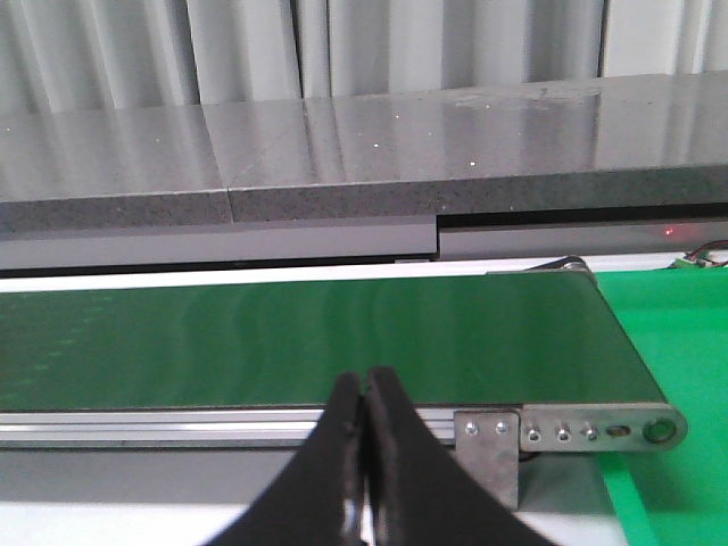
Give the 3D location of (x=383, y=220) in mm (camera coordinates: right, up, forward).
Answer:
(26, 44, 615)

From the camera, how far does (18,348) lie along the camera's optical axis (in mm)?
391

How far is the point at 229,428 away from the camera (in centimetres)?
31.8

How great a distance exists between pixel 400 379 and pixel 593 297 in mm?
159

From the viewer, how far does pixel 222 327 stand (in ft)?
1.295

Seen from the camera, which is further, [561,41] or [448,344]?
[561,41]

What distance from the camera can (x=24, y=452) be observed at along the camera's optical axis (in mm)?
401

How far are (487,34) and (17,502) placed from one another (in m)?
1.096

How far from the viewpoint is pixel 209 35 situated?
1172 millimetres

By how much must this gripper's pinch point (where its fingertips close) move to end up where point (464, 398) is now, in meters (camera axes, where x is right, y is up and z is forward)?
(0.054, -0.043, 0.188)

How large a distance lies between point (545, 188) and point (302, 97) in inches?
30.57

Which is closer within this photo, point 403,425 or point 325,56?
point 403,425

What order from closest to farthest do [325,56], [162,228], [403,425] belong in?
[403,425] → [162,228] → [325,56]

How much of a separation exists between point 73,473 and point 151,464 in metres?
0.051

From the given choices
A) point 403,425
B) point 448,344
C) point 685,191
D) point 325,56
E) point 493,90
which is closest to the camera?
point 403,425

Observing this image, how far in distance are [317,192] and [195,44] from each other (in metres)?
0.750

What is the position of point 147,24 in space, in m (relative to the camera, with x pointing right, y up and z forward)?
(-0.449, 0.496, 1.191)

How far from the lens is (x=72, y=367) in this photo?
363 mm

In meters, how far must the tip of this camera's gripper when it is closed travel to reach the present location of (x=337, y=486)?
0.044

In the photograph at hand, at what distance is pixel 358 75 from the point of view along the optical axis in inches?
46.51

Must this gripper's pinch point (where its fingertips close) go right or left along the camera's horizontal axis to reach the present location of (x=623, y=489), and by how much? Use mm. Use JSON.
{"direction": "right", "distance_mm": 133}

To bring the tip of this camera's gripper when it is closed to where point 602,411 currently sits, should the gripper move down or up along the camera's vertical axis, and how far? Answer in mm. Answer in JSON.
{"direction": "down", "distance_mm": 45}

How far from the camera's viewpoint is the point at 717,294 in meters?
0.484

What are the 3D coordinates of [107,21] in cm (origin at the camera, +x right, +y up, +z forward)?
(-52.4, 49.5, 117.2)

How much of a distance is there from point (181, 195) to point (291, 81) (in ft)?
2.188

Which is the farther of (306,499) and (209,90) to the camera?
(209,90)

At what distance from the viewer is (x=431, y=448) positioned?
82 mm
